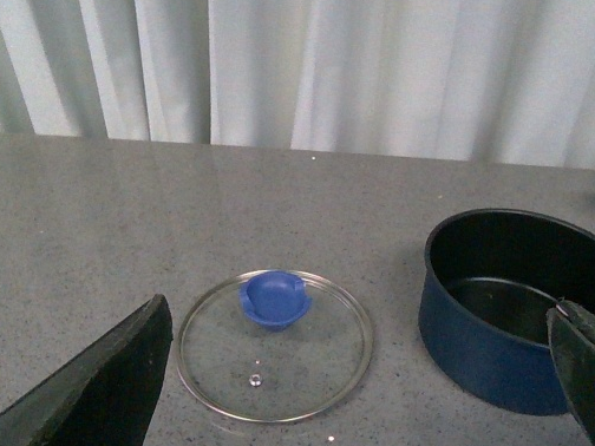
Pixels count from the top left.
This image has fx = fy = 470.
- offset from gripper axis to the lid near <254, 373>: 5.5 cm left and 23.0 cm down
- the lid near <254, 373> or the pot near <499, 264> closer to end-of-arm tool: lid
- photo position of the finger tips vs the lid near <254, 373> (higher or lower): higher
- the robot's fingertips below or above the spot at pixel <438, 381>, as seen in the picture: above
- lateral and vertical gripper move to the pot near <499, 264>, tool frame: 17.7 cm right and 20.5 cm down
